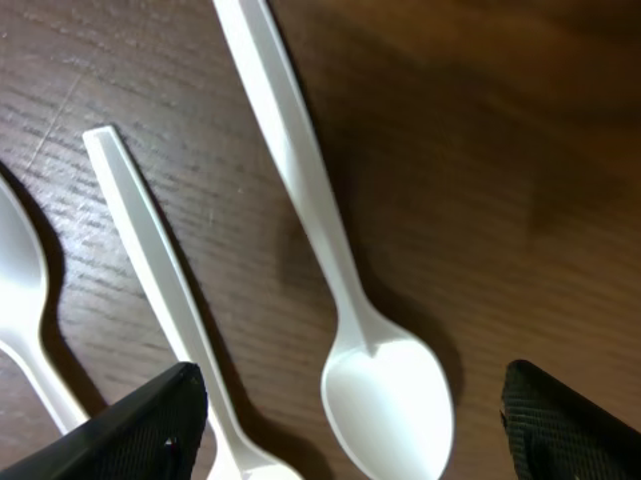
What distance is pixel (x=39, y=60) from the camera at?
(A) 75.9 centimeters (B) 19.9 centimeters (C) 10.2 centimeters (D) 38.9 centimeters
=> C
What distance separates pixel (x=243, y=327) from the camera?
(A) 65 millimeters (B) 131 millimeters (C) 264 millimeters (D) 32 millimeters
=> B
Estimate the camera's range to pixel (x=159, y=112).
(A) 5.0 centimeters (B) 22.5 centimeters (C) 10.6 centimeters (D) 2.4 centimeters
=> C
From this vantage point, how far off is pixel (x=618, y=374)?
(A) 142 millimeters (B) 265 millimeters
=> A
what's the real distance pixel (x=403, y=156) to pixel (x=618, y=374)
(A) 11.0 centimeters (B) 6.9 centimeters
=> A
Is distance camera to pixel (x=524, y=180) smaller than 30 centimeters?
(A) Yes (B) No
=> A
